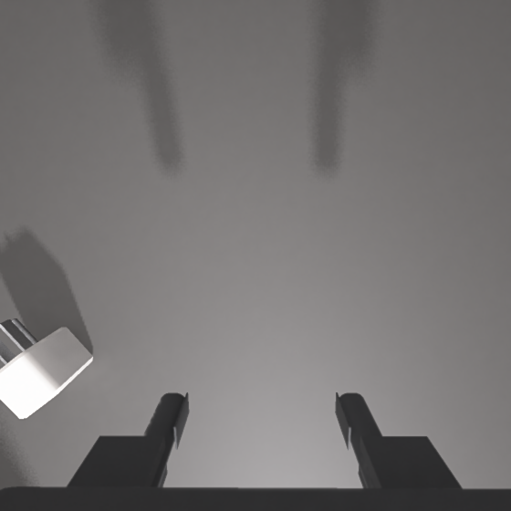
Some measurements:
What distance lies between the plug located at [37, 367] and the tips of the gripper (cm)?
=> approx. 11.3 cm
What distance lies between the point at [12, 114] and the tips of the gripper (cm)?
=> approx. 19.3 cm
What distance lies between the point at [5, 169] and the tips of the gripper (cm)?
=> approx. 18.2 cm
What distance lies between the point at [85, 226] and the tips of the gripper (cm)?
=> approx. 13.4 cm
